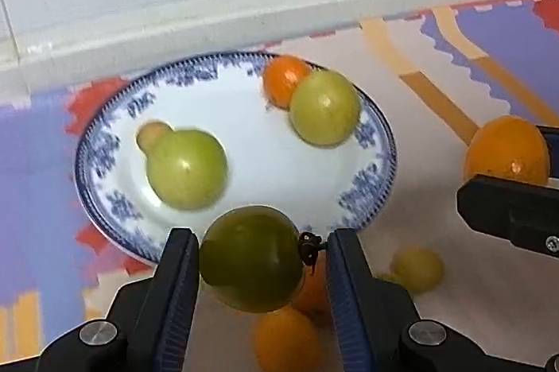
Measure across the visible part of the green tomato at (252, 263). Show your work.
Actual size ≈ 2.8 cm
Edges: (252, 206), (252, 313)
Apparent size = 313 − 206 = 107 px
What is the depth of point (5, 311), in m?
0.239
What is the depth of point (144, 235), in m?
0.274
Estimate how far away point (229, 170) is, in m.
0.328
